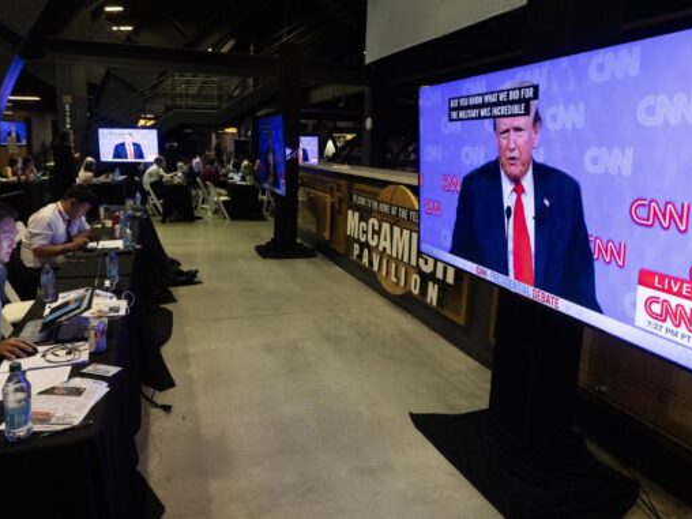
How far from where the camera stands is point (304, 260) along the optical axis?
7.70 meters

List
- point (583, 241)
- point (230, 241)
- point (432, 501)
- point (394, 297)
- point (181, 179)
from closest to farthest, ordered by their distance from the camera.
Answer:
point (583, 241), point (432, 501), point (394, 297), point (230, 241), point (181, 179)

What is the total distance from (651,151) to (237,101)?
15198 millimetres

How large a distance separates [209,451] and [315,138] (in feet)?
39.7

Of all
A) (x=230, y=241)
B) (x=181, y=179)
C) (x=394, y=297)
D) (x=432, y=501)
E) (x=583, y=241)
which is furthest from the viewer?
(x=181, y=179)

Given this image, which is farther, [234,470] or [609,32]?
[234,470]

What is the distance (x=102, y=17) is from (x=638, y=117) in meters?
21.7

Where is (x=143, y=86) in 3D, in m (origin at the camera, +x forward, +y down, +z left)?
(21.50, -6.88, 8.05)

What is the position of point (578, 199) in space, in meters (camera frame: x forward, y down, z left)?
(2.20, -0.24, -0.92)

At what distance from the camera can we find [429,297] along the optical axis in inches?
190

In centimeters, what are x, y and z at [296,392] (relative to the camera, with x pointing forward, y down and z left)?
(366, 90, 34)

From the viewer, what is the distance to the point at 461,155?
9.61ft

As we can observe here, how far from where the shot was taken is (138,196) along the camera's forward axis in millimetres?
7525

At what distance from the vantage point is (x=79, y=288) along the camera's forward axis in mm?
3226

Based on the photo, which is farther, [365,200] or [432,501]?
[365,200]

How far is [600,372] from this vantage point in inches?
117

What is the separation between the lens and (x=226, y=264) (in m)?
7.30

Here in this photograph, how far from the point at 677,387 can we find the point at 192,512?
7.44 feet

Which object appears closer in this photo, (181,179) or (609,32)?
(609,32)

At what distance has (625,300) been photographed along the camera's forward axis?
204cm

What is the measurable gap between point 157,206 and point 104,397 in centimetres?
1024

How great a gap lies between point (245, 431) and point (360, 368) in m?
1.18

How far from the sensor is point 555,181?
91.1 inches
